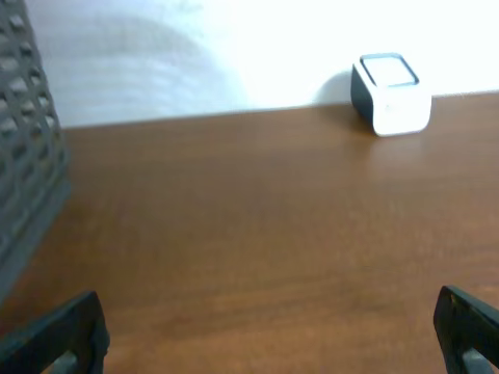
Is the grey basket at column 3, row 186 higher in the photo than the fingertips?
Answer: Yes
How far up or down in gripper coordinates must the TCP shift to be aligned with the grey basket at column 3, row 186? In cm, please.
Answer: 4.6 cm down
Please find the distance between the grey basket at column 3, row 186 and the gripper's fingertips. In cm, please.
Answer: About 28.2 cm
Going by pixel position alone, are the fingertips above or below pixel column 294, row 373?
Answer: Above
